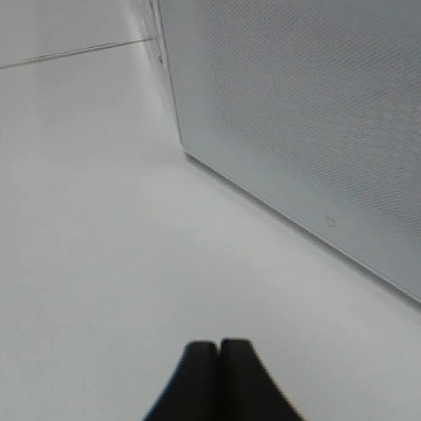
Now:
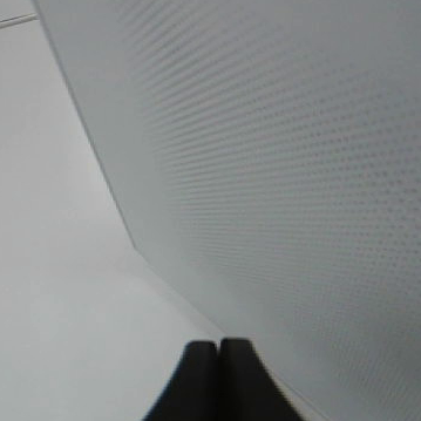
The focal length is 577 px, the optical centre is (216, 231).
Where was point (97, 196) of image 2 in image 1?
[160, 126]
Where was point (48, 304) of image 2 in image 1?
[130, 174]
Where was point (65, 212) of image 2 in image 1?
[140, 133]
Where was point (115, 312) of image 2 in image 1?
[169, 177]
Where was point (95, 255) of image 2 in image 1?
[158, 152]
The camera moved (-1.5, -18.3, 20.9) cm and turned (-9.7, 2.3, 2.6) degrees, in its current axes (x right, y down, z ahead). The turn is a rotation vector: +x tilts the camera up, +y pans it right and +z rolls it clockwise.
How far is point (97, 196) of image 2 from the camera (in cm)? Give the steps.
In image 1: (160, 126)
Lens distortion: small
Without the rotation = (160, 126) rotated by (9.7, -2.3, -2.6) degrees = (126, 23)
Parallax in y = 23 - 196 = -173 px
Pixels from centre = 23 - 231 = -208 px
Depth = (focal length · move down - pixels from centre · move ahead) / parallax = (577 · (-18.3) - (-208) · 20.9) / (-173) = (-10559.1 - (-4347.2)) / (-173) = -6211.9 / (-173) = 35.9 cm
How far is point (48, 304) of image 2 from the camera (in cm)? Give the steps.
In image 1: (130, 174)
Lens distortion: small
Without the rotation = (130, 174) rotated by (9.7, -2.3, -2.6) degrees = (98, 77)
Parallax in y = 77 - 304 = -227 px
Pixels from centre = 77 - 231 = -154 px
Depth = (focal length · move down - pixels from centre · move ahead) / parallax = (577 · (-18.3) - (-154) · 20.9) / (-227) = (-10559.1 - (-3218.6)) / (-227) = -7340.5 / (-227) = 32.3 cm
